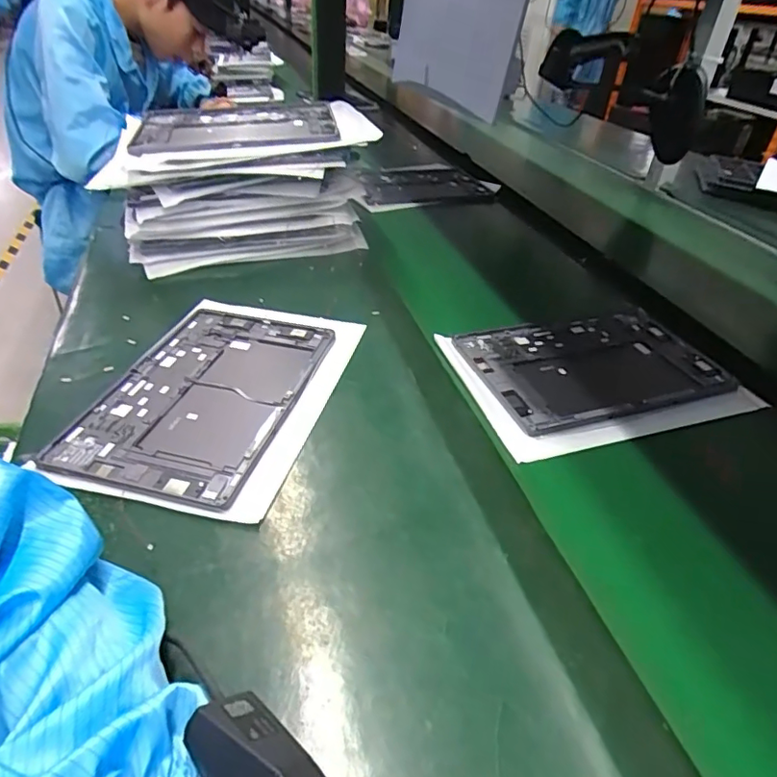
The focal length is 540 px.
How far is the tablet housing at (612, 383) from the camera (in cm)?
57.1
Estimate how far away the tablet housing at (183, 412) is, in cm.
50.2
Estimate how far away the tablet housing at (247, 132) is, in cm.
71.4
